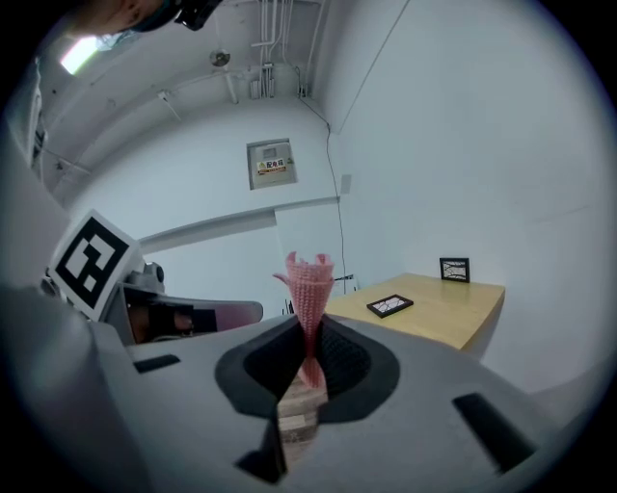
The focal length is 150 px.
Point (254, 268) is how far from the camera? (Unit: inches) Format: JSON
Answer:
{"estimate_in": 52.9}
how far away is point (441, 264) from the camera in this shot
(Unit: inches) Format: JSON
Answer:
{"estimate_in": 22.6}
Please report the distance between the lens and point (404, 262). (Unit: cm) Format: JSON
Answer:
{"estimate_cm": 85.1}
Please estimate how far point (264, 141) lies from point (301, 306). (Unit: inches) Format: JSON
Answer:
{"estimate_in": 67.7}
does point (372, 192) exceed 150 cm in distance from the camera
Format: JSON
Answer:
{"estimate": false}
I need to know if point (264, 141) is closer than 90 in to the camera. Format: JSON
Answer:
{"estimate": true}
